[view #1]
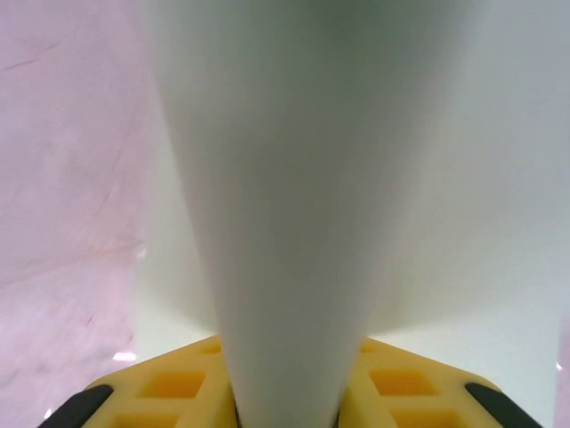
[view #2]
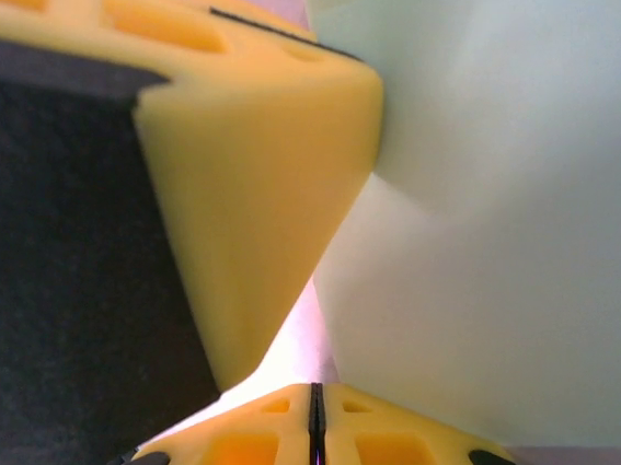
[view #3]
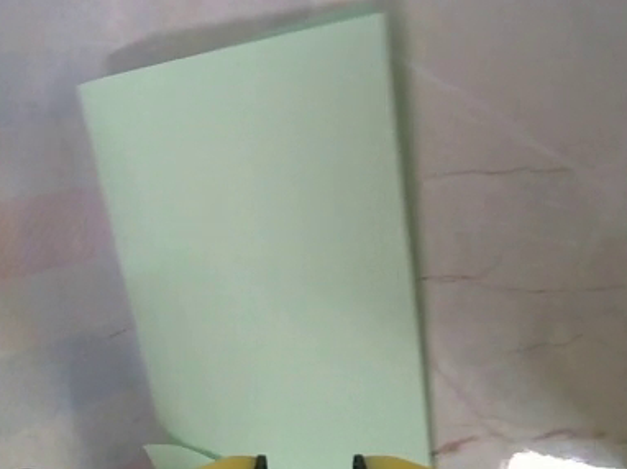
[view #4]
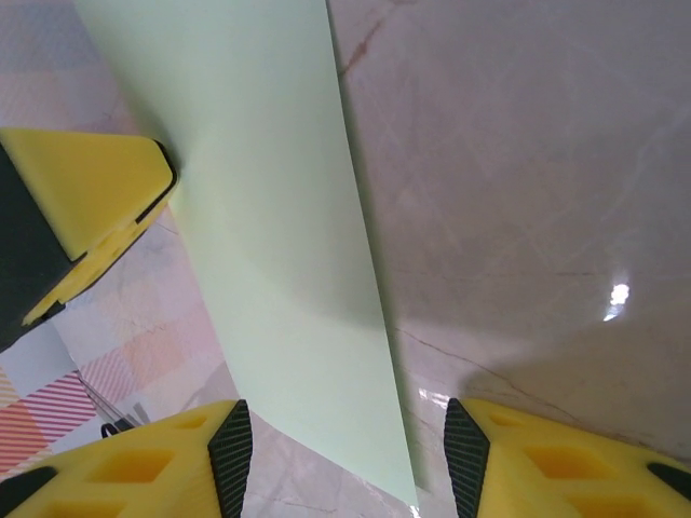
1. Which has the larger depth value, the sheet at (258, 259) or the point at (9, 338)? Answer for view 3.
My answer is the point at (9, 338).
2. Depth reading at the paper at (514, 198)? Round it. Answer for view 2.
0.05 metres or so.
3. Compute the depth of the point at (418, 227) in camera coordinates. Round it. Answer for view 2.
Roughly 0.06 metres from the viewpoint.
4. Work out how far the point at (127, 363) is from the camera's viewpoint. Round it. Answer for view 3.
I'd estimate 0.20 metres.
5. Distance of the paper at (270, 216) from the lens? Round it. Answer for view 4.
Estimated at 0.11 metres.
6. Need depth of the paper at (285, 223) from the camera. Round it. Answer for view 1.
Depth: 0.09 metres.
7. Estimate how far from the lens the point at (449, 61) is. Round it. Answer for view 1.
The depth is 0.08 metres.
